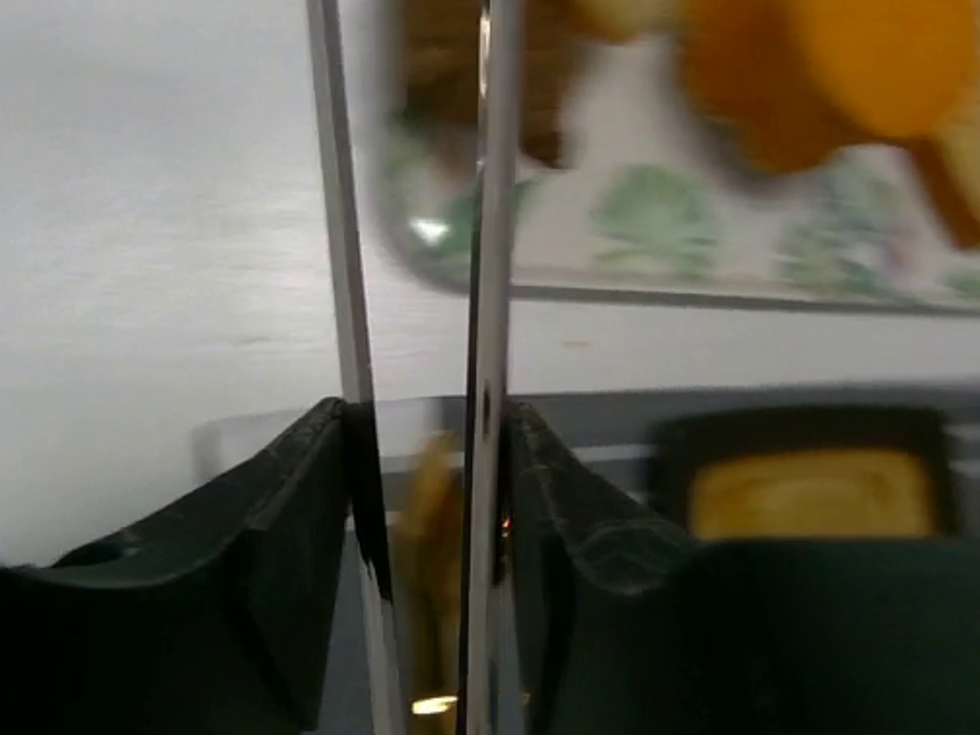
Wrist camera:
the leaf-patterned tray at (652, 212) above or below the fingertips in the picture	above
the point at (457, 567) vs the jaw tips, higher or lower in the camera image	lower
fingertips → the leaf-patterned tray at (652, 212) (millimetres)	262
